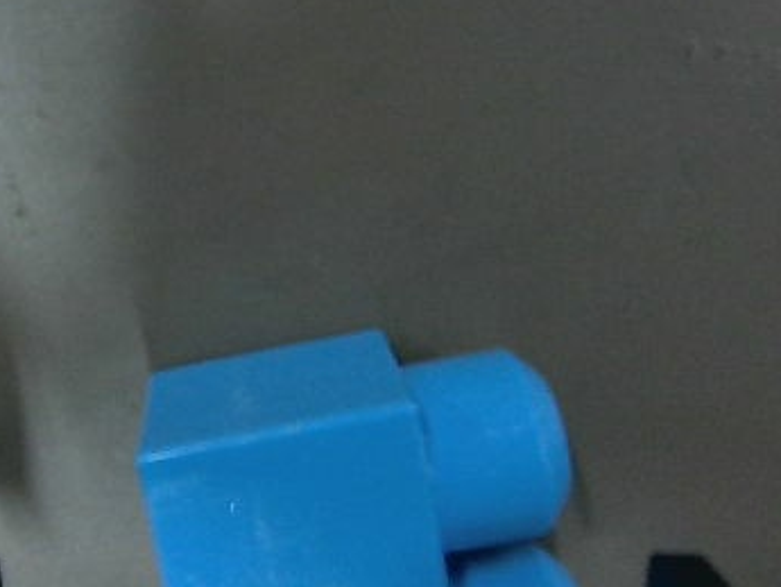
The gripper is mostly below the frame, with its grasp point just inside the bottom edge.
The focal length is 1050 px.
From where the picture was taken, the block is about 13.9 cm away.
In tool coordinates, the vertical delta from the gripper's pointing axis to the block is 1.5 cm up.
